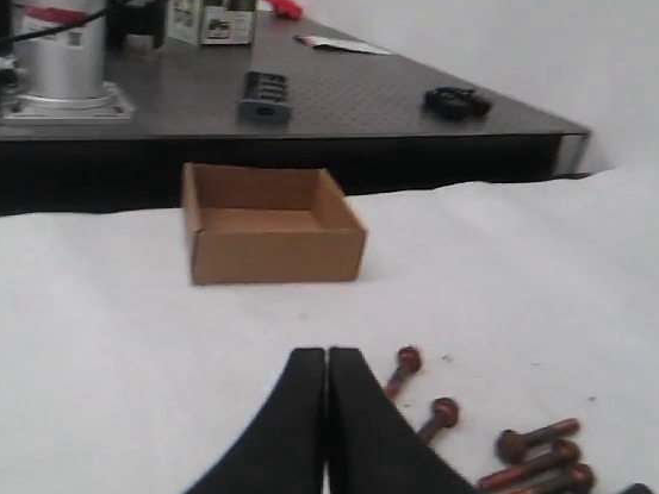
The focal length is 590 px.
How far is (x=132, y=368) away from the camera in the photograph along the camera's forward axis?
38.2 cm

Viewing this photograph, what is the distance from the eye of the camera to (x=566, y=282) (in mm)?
594

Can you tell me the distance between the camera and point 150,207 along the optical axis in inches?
24.91

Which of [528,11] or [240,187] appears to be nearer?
[240,187]

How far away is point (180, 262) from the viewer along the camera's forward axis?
1.655 ft

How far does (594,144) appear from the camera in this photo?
3.157ft

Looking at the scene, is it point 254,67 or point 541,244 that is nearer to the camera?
point 541,244

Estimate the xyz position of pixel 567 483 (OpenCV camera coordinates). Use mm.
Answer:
(135, 134, 343)

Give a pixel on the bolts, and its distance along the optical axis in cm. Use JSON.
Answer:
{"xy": [439, 418], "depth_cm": 37.6}

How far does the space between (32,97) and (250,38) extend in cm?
62.5

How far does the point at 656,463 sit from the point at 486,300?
0.188m

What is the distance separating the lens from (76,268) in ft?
1.547

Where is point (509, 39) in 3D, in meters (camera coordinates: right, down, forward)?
(0.327, -0.378, 1.073)

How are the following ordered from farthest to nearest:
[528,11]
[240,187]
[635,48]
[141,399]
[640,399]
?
1. [528,11]
2. [635,48]
3. [240,187]
4. [640,399]
5. [141,399]

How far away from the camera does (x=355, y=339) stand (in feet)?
1.473

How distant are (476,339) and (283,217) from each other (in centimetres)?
23.6

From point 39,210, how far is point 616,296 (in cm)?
57.2

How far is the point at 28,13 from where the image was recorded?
57.0 centimetres
